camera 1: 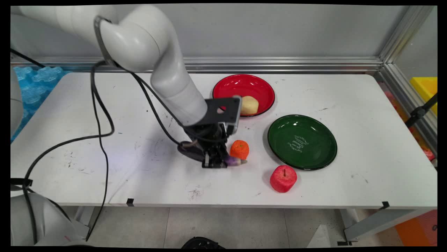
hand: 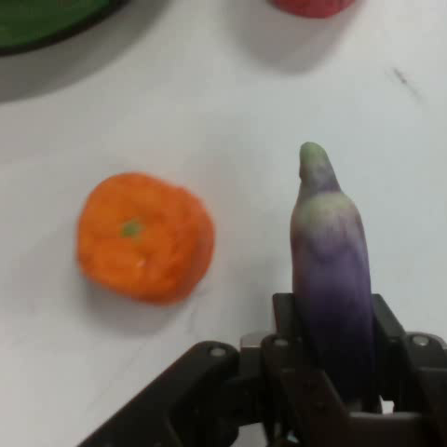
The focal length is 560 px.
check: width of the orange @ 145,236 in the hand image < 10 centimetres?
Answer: yes
